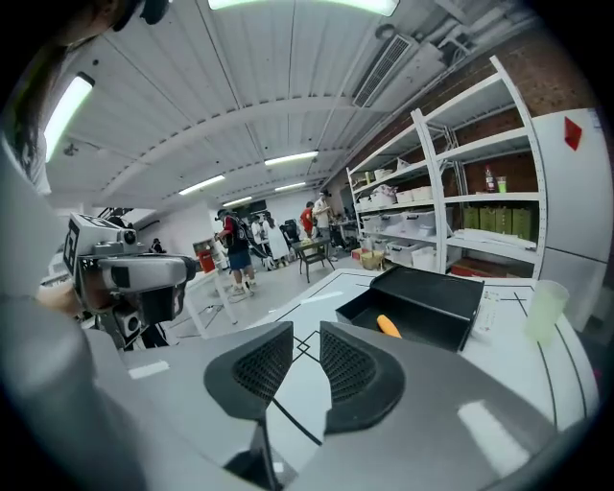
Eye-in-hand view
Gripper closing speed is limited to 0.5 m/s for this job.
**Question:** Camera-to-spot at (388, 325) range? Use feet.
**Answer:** 0.9

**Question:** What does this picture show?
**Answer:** It shows a wide-angle view past a two-fingered gripper of a white table in a large room with storage shelves, robotic equipment and several people standing in the back.

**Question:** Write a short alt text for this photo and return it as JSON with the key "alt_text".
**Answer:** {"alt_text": "Fisheye view from a gripper over a white table in a busy workshop, with shelves on the right and people in the background."}

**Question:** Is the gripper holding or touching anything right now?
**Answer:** No, there is nothing between the gripper's two black fingers.

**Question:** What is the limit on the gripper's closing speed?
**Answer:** 0.5 m/s

